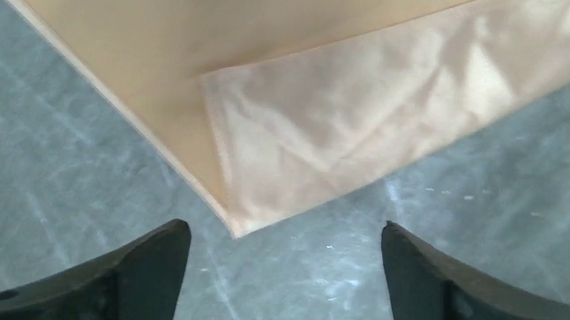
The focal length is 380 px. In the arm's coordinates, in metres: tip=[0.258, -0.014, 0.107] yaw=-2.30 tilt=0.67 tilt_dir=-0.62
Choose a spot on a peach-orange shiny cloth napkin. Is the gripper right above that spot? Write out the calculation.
Peach-orange shiny cloth napkin: at (293, 77)
Spot straight below the gripper: (304, 176)
Gap right in the picture: about -0.006 m
Gap up in the picture: about 0.063 m
Picture right, in the arm's axes = (cos(yaw), sin(yaw)) = (cos(-2.30), sin(-2.30)) = (-0.666, -0.746)
Picture up, in the arm's axes = (-sin(yaw), cos(yaw)) = (0.746, -0.666)
Move = gap right * picture right + gap up * picture up = -0.006 * (-0.666, -0.746) + 0.063 * (0.746, -0.666) = (0.051, -0.037) m
Target = tip + move = (0.258, -0.014) + (0.051, -0.037) = (0.309, -0.051) m
Distance to move = sqrt(0.051^2 + (-0.037)^2) = 0.063 m
Lined up (within 0.02 m)? 0.063 >= 0.02, so no
